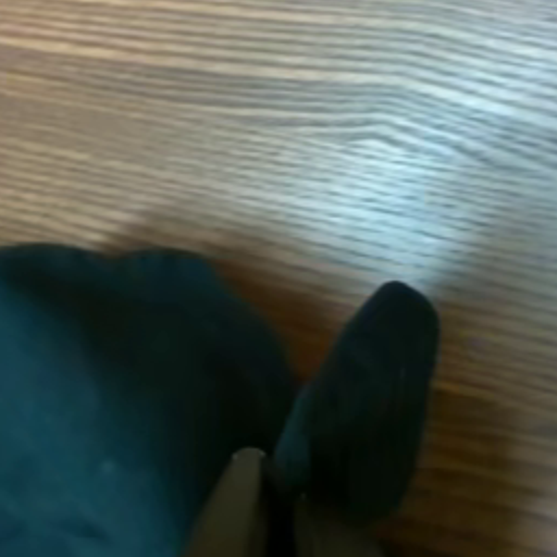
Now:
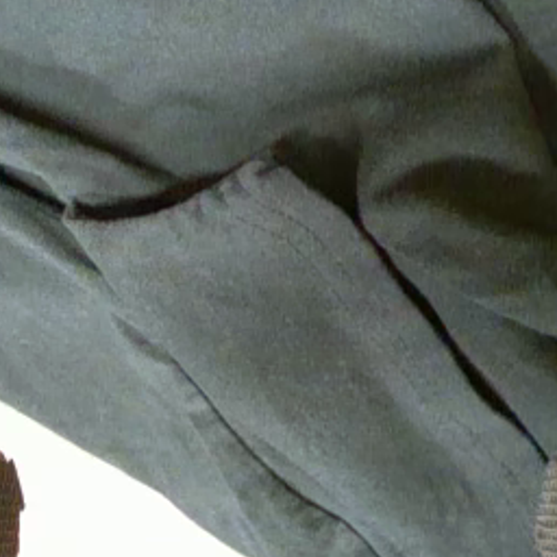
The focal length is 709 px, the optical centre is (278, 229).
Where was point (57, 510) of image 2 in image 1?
out of view
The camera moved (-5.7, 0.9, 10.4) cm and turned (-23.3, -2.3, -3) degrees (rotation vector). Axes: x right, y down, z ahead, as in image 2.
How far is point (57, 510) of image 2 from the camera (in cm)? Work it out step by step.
In image 1: out of view, so can't triangulate
Estimated depth ≈ 31.3 cm
